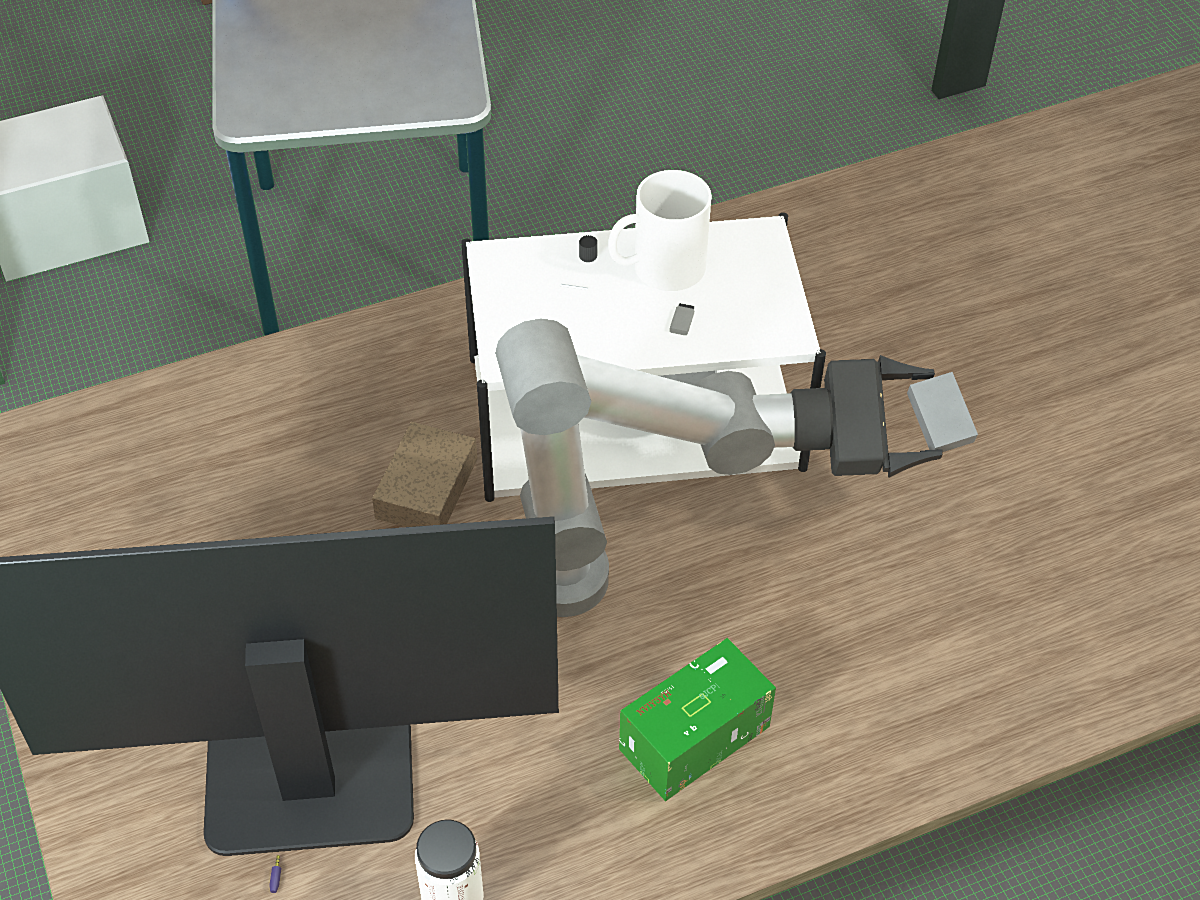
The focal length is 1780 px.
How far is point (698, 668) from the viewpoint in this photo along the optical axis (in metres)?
1.91

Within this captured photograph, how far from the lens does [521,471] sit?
2162 mm

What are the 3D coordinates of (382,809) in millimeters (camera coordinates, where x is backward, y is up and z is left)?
(-1882, -381, 230)

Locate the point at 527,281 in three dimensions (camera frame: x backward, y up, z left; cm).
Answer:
(-208.8, 19.8, 8.5)

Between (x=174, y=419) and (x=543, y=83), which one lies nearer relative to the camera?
(x=174, y=419)

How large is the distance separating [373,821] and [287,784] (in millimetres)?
98

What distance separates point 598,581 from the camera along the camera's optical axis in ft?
6.68

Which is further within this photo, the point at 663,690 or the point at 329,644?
the point at 663,690

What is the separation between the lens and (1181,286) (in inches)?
93.94

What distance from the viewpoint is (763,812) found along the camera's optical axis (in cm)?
189.4

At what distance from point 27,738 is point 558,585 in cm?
59.8

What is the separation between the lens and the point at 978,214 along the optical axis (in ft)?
8.10

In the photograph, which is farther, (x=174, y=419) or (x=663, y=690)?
(x=174, y=419)

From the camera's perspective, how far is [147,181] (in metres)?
3.38

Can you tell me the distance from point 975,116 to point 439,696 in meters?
2.14

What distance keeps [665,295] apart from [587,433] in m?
0.22

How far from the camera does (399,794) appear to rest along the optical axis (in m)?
1.89
